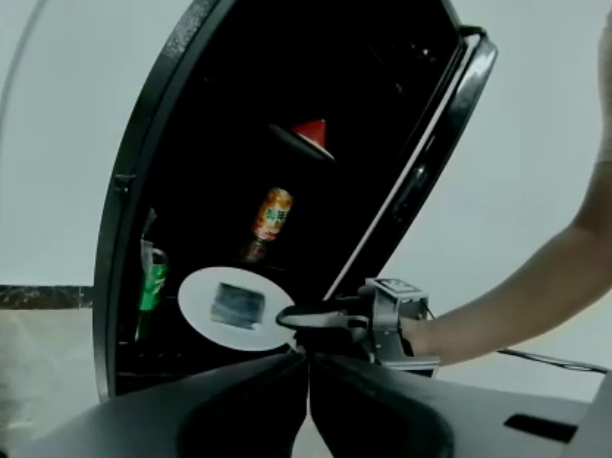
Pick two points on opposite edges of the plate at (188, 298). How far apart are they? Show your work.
Real span ≈ 12.2 cm
Edge pixels: (181, 309), (281, 309)
Span in the image = 281 - 181 = 100 px
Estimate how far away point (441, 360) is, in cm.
21.2
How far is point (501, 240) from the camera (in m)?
0.468
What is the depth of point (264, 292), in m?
0.291
